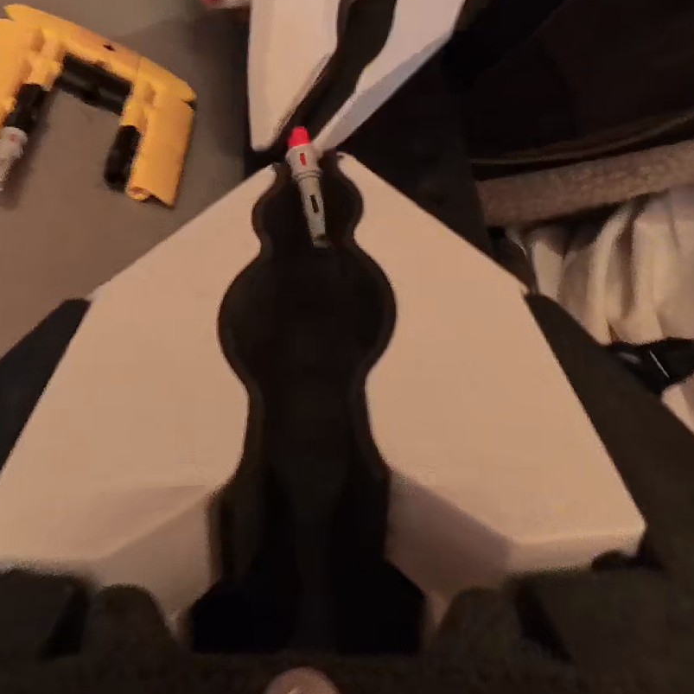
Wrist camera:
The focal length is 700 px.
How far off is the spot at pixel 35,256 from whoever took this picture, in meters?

0.190 m

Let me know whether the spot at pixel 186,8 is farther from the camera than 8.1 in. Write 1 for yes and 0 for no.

1

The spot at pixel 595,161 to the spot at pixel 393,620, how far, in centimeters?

24.5 cm

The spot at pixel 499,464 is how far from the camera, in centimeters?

7.6 cm

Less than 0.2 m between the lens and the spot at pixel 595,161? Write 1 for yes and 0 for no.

0

